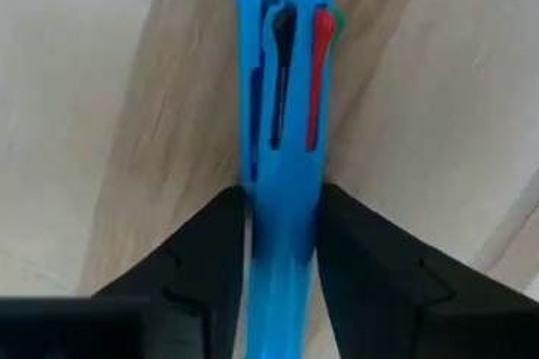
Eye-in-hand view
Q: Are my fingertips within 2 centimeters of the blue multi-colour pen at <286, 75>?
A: no
